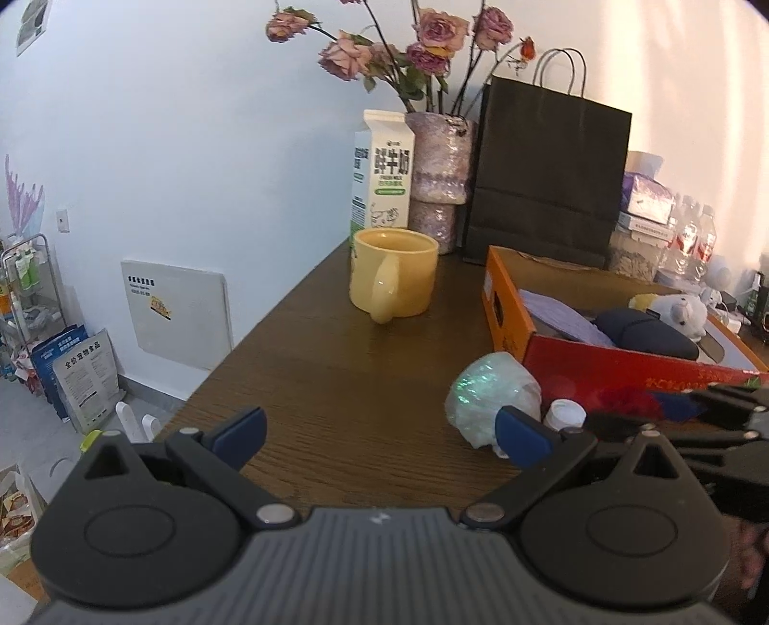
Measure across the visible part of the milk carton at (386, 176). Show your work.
Real size ≈ 9.2 cm
Edge pixels: (352, 174), (411, 178)
Size in the image = √((411 - 352)² + (178 - 174)²) = 59 px
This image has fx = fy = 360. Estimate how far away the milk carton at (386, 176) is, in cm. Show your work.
Distance from the camera = focal length · real size / size in the image = 360 · 9.2 / 59 = 56.1 cm
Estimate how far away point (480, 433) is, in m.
0.21
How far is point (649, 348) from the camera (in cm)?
26.7
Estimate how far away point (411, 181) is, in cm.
55.6
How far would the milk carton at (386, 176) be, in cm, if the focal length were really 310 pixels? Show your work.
Distance from the camera = focal length · real size / size in the image = 310 · 9.2 / 59 = 48.3 cm
